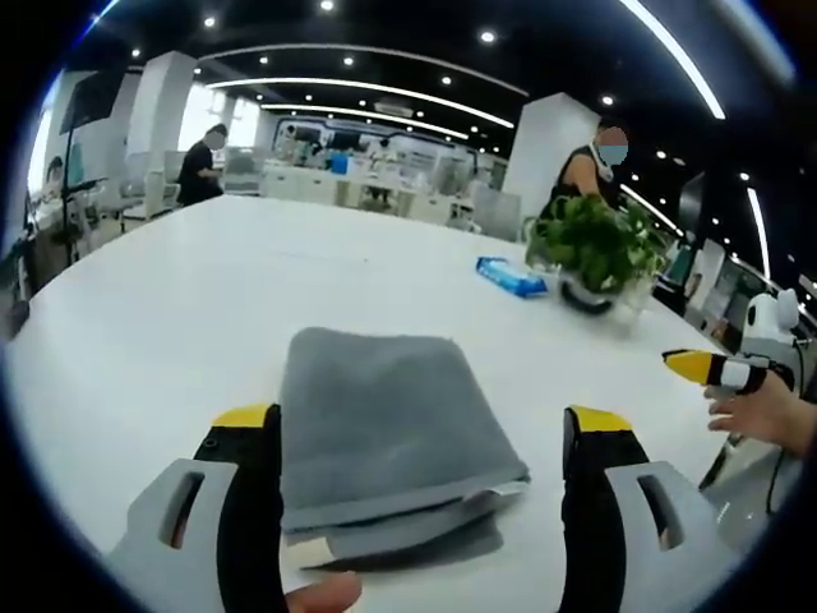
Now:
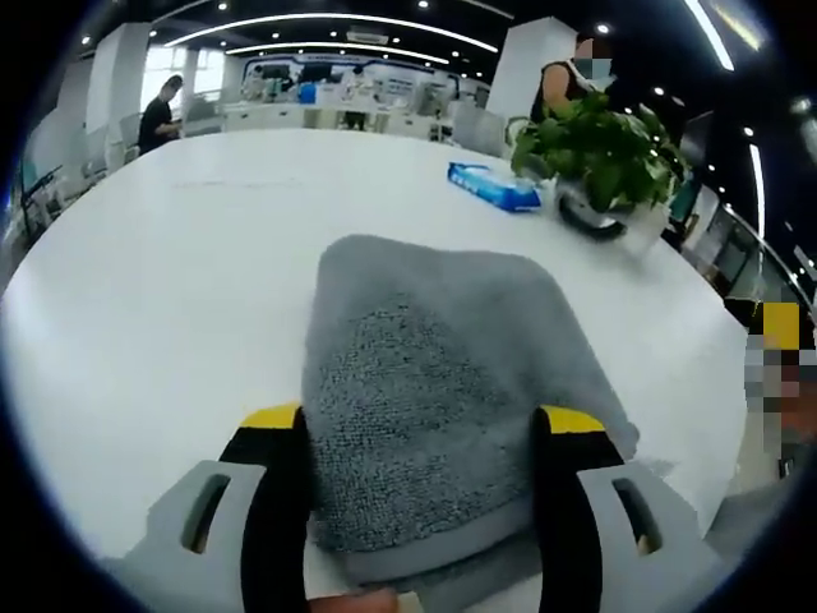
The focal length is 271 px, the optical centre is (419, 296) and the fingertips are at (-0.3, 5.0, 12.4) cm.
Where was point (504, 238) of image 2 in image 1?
[518, 319]
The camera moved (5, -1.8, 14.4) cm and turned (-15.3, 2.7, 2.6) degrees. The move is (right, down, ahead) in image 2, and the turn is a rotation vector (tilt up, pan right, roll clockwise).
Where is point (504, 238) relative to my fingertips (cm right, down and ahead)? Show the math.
Match in image 1: (518, 319)
Lens distortion: small
With the camera's turn undone = (518, 319) rotated by (15.3, -2.7, -2.6) degrees = (504, 242)
Shift in y = 242 - 238 = 4 px, too small to triangulate
Depth: about 33.4 cm
Right of the camera: about 11.1 cm
Down from the camera: about -7.5 cm
Offset = (right, down, depth) - fingertips = (11.1, -7.5, 33.4) - (-0.3, 5.0, 12.4) = (11.4, -12.5, 21.0) cm
Would closing now pinch that exact spot? no
